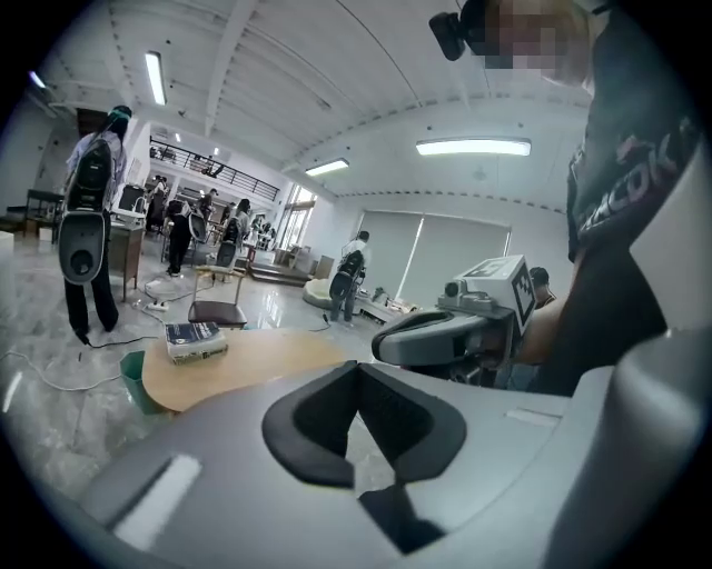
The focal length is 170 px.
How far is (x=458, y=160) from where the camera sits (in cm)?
184.7

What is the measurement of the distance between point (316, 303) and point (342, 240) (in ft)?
7.040

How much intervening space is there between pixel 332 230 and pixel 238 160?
673.9cm

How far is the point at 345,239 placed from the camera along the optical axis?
4628 millimetres

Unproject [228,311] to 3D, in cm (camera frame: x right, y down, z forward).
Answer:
(-98.3, 23.3, 111.6)

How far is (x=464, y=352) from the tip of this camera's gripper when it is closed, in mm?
99

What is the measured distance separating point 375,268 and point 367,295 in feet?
2.267

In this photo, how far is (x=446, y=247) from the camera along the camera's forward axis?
310.9cm

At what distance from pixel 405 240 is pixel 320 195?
2.834 meters

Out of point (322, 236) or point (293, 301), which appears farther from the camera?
point (322, 236)

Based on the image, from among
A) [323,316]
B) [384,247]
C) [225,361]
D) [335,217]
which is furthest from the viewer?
[335,217]

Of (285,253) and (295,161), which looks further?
(285,253)

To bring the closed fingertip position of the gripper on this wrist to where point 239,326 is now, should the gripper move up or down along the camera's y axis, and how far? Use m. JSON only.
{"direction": "down", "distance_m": 0.267}

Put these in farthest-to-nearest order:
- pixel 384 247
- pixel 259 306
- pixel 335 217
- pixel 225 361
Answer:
pixel 335 217
pixel 384 247
pixel 259 306
pixel 225 361

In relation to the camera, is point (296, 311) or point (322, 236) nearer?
point (296, 311)

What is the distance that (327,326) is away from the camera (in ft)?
8.857

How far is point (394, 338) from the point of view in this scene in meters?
0.134

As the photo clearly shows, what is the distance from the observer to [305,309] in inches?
120.61

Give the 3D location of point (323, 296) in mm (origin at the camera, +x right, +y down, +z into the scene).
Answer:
(-674, 301, 3471)

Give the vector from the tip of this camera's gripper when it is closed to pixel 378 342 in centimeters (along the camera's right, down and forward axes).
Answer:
(1.2, 0.0, 3.0)

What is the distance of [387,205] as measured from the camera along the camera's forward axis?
12.630 ft

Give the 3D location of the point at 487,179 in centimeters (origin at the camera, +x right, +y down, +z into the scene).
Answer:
(200.0, -155.2, 191.5)

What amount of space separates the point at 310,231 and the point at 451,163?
4707 millimetres

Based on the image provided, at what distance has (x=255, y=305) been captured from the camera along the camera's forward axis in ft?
8.142

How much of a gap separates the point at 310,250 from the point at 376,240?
245.5cm

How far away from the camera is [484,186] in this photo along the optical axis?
2104 millimetres

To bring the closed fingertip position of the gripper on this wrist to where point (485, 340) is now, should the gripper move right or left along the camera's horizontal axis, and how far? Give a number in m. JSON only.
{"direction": "right", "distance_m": 0.121}
